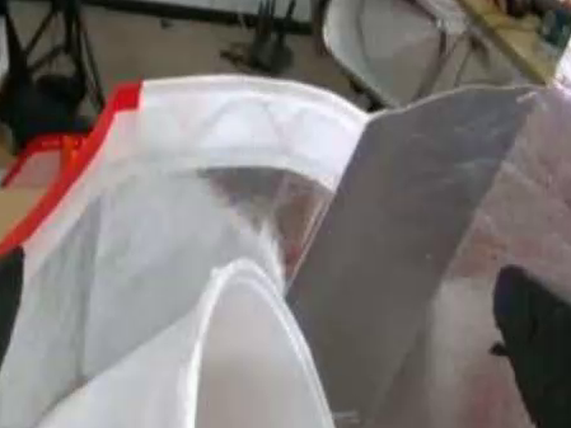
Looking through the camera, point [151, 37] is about 111.2 inches away.
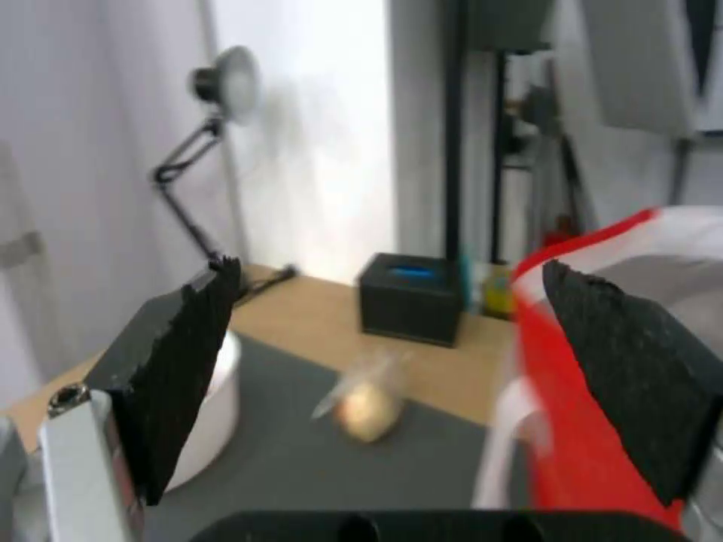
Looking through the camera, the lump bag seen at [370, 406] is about 21.2 inches away.
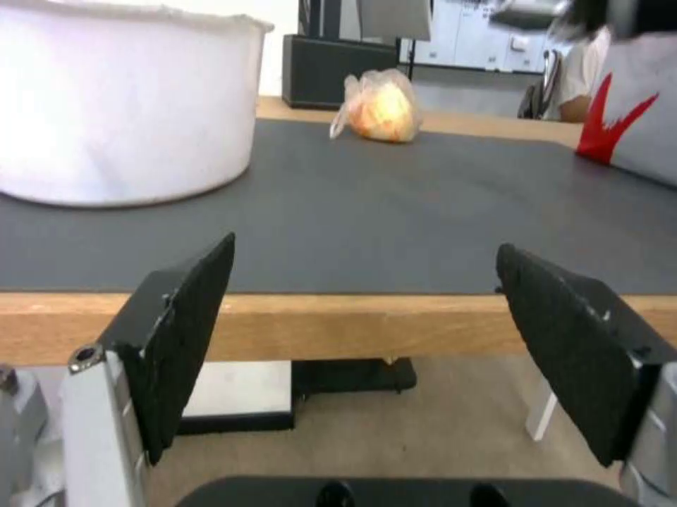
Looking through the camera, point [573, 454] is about 43.6 inches away.
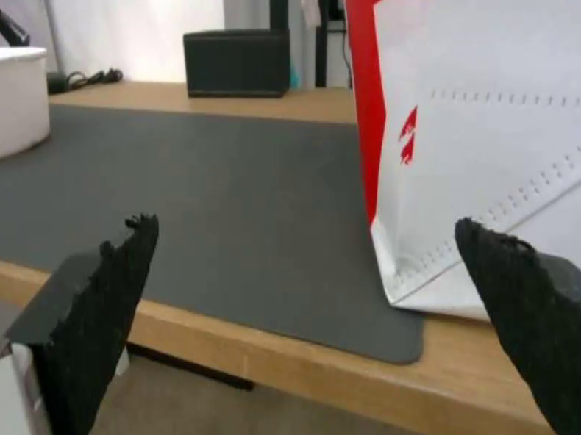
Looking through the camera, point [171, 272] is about 11.7 inches away.
